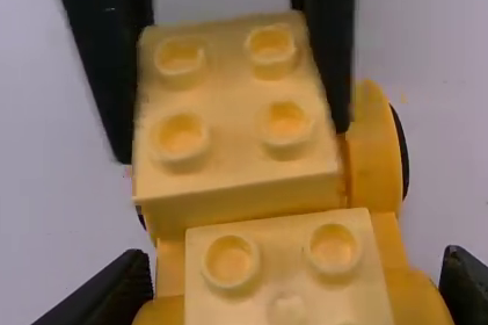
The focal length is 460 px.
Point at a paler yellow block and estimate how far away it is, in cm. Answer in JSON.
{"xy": [285, 294], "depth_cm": 6.8}
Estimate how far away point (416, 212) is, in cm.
11.8
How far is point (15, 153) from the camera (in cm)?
13.1
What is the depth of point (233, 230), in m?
0.073
